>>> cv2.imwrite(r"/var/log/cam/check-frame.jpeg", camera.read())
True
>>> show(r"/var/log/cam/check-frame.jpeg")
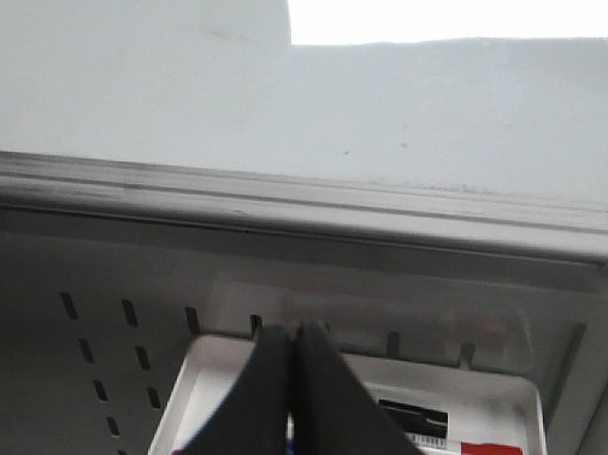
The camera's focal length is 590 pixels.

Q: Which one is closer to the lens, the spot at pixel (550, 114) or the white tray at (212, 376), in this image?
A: The spot at pixel (550, 114)
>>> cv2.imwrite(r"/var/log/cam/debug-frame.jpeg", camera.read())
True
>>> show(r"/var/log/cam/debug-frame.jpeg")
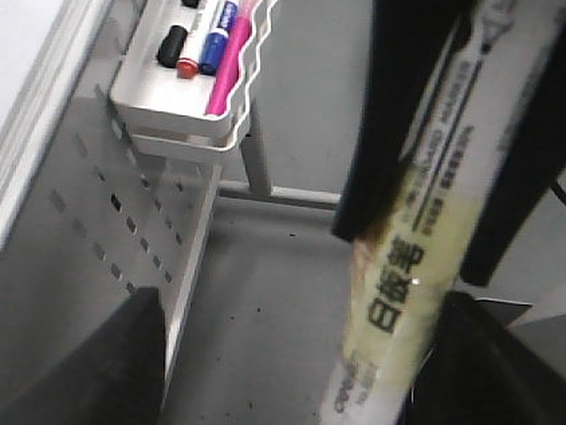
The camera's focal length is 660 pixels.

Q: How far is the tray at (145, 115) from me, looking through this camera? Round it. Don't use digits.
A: Forty-six centimetres
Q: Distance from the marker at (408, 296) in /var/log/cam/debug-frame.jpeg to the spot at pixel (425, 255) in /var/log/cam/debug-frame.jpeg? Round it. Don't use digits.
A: One centimetre
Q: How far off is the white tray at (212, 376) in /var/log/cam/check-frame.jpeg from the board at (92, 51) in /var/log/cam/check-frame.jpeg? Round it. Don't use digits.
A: Nineteen centimetres
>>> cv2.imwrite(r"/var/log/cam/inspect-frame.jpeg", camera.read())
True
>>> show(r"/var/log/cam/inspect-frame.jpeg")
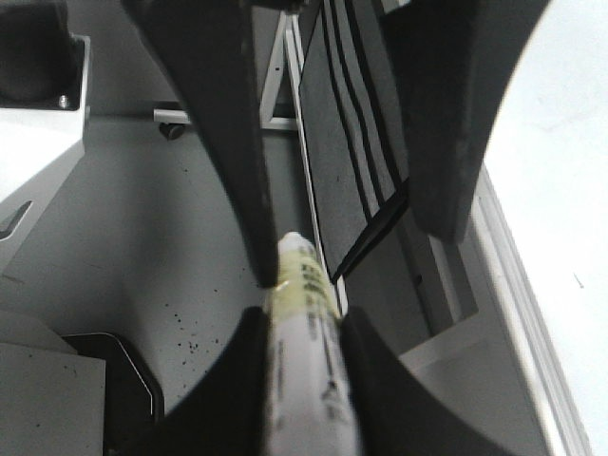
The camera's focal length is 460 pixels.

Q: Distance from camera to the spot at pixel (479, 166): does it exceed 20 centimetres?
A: Nope
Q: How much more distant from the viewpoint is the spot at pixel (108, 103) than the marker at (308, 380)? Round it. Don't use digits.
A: One hundred sixteen centimetres
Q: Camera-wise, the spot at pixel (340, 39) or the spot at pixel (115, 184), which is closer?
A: The spot at pixel (340, 39)
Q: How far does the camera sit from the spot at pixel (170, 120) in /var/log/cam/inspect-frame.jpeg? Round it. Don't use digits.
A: One hundred twenty-nine centimetres
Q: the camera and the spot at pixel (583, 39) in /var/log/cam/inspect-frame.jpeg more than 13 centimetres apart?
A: Yep
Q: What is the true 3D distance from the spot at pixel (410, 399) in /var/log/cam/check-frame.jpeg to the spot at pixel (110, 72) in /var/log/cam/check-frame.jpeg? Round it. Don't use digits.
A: Twenty-four centimetres
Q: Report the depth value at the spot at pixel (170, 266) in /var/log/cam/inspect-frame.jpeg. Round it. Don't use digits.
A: One hundred eighteen centimetres
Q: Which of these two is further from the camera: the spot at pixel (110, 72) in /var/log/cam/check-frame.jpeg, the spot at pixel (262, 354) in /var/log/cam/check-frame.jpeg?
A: The spot at pixel (110, 72) in /var/log/cam/check-frame.jpeg
